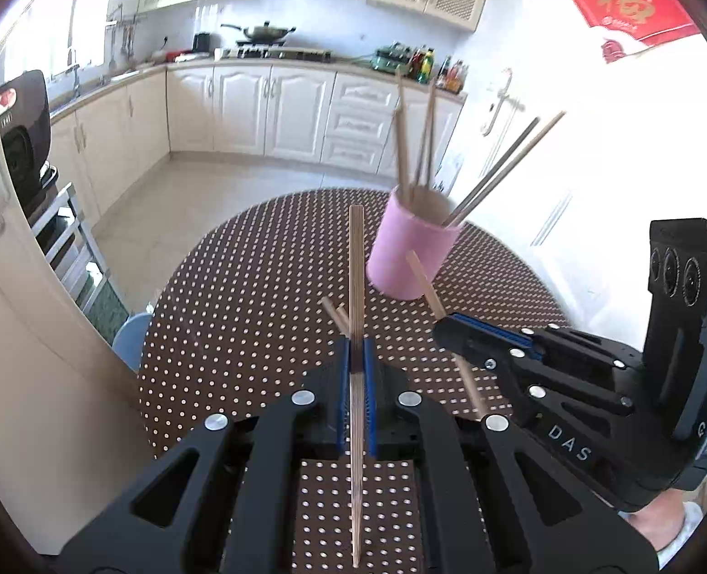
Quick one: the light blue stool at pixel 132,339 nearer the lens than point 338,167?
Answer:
Yes
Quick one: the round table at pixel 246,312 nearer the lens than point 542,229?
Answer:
Yes
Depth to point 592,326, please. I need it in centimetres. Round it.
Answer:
~38 cm
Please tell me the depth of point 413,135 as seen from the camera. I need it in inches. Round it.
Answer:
~63 in
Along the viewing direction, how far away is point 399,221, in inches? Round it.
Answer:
~10 in
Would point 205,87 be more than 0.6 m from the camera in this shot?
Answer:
Yes
